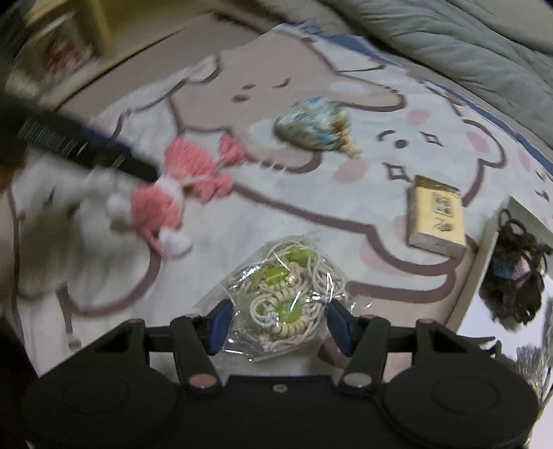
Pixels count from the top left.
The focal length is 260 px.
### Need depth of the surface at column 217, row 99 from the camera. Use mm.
371 mm, roughly.

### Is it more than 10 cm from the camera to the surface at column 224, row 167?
Yes

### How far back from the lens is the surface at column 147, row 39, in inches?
It's 22 in away.

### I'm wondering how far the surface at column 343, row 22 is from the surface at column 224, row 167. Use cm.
Around 57 cm, point to point.

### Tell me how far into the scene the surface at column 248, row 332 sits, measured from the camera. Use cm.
Depth: 12 cm.

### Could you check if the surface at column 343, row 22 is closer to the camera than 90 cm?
Yes

